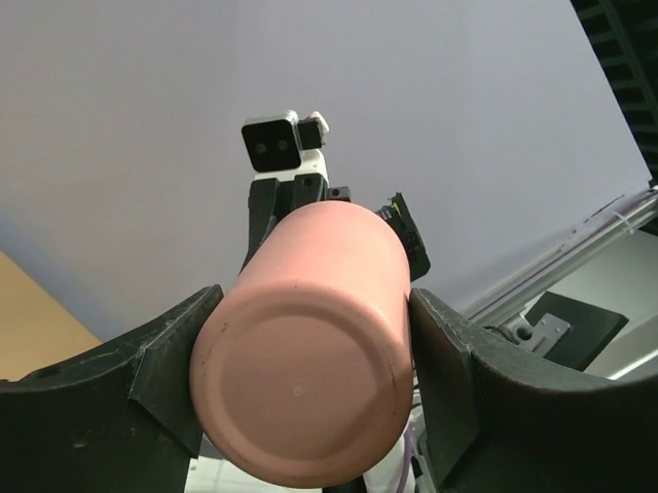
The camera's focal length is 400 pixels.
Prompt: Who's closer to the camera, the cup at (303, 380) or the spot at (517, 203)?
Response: the cup at (303, 380)

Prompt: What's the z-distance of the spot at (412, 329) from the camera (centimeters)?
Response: 13.5 cm

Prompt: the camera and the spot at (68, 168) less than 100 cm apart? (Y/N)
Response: Y

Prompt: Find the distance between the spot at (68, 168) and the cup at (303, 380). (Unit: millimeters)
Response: 708 mm

